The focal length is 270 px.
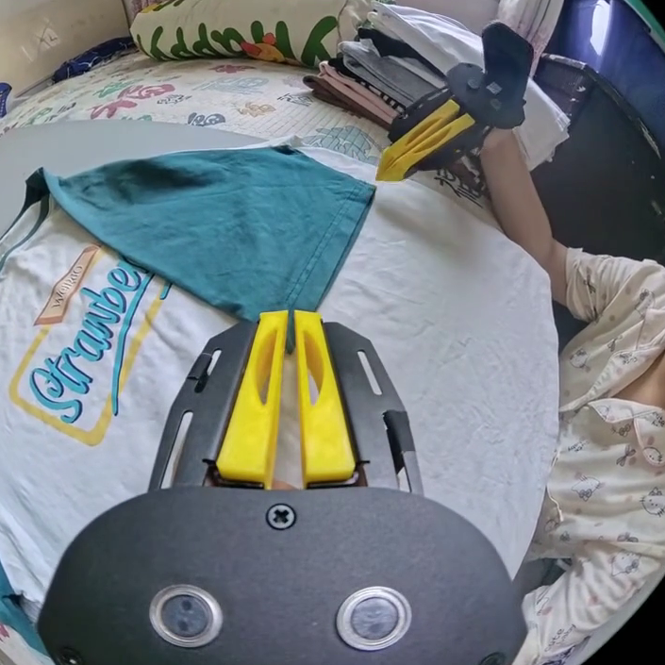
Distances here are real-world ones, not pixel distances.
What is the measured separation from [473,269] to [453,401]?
0.826 feet

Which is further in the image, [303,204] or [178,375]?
[303,204]

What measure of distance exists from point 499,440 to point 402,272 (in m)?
0.29

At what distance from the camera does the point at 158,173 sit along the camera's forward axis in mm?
353

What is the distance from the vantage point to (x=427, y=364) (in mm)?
350

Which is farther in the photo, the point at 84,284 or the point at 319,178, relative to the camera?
the point at 319,178

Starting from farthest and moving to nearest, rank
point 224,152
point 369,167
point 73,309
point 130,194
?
point 369,167 → point 224,152 → point 130,194 → point 73,309

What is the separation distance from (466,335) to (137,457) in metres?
0.47

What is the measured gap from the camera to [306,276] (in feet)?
1.16

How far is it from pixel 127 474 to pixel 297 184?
50.8 centimetres

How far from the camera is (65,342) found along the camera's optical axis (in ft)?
0.77

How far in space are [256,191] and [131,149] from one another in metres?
0.39

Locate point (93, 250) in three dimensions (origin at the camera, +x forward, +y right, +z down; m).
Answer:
(0.295, -0.378, -0.126)

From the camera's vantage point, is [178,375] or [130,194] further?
[130,194]

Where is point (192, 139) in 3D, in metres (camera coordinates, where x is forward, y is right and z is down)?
(0.449, -0.309, -0.449)

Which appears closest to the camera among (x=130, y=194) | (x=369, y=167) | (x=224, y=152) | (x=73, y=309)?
(x=73, y=309)

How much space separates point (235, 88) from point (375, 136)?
583mm

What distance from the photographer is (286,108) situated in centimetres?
62.0

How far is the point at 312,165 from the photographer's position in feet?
1.51

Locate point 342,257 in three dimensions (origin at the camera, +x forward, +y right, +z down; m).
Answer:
(0.387, 0.017, -0.112)

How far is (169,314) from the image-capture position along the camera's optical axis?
292mm

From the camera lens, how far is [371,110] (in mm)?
660

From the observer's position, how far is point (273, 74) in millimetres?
791
